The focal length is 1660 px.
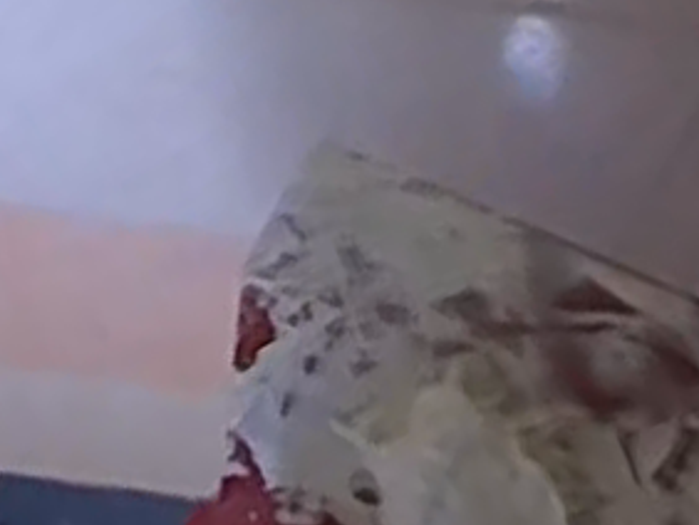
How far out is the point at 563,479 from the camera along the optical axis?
18.36 inches

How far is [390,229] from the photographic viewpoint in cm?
49.0

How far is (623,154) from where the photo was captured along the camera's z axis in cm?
78.3

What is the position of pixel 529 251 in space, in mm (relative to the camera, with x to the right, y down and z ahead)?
(52, -3, 496)

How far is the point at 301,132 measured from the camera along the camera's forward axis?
2.618 ft

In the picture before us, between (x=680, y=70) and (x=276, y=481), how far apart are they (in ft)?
1.12

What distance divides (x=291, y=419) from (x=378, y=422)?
2.6 cm

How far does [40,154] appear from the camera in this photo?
882 mm

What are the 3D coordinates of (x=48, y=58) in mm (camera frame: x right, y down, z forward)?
(-144, -98, 789)

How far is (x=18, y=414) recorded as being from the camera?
138.5cm

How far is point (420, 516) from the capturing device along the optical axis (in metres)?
0.45

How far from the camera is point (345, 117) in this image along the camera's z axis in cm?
78.0

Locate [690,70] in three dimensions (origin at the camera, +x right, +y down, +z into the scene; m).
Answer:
(0.144, -0.082, 0.736)

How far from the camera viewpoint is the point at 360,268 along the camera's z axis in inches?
19.22
